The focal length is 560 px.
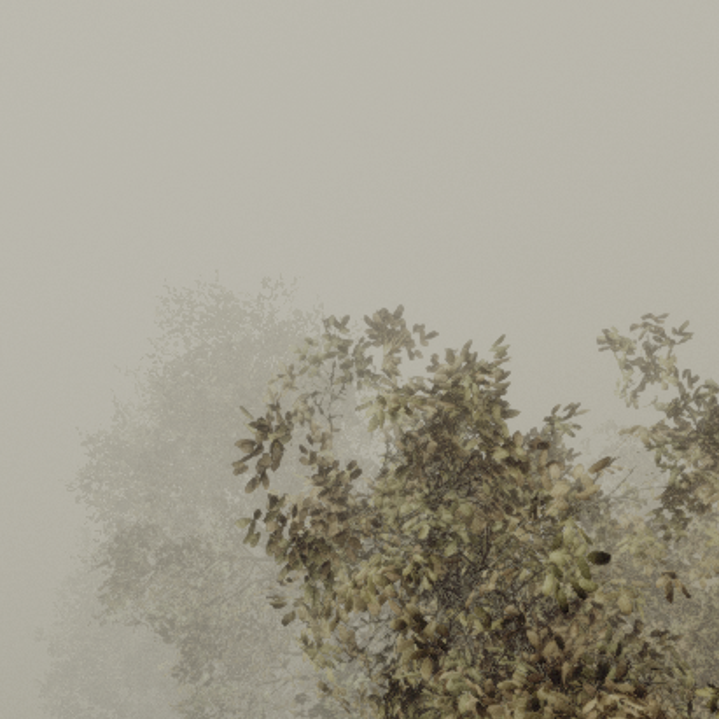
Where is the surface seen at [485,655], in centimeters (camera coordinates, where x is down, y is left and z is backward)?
(319, -133, -573)

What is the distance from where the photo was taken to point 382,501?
5.19 m

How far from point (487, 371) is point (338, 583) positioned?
3.77 metres

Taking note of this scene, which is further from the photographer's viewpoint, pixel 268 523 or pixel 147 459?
pixel 147 459

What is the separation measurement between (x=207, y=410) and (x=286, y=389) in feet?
40.8

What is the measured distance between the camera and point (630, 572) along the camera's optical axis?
35.7ft

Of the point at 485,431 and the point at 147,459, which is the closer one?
the point at 485,431

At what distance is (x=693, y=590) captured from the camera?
10395 mm

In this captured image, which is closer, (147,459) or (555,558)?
(555,558)

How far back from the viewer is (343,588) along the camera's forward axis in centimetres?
456

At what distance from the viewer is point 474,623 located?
17.1 ft

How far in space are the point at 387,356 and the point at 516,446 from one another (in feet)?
6.13

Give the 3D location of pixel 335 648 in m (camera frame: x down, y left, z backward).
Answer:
(3.50, 0.30, -6.32)

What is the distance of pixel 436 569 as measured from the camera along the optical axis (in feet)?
15.7

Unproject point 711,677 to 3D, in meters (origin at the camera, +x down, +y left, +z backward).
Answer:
(5.79, -6.28, -9.89)

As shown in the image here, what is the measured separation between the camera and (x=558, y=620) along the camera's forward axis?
5.88 meters

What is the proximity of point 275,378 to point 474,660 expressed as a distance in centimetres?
389

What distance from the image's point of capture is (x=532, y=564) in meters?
5.64

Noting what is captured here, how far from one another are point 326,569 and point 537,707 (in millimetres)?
1999

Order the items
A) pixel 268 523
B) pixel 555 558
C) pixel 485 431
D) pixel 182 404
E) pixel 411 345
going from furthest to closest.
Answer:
pixel 182 404 > pixel 411 345 > pixel 485 431 > pixel 268 523 > pixel 555 558

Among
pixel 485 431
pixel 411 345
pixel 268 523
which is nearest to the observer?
pixel 268 523

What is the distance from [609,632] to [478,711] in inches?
49.9

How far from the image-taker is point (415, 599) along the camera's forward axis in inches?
177
